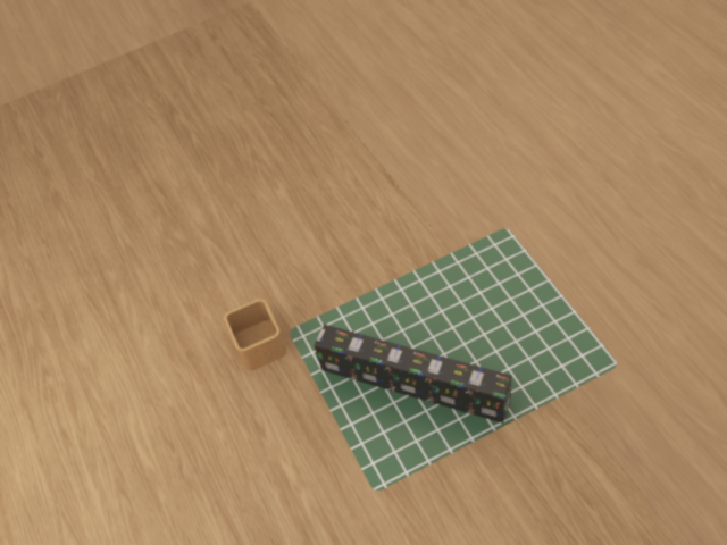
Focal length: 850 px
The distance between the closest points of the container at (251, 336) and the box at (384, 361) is 57 millimetres.
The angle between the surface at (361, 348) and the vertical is 90°.
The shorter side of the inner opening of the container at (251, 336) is 53 millimetres.
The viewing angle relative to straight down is 37°.
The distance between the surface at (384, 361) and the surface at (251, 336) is 216 millimetres.
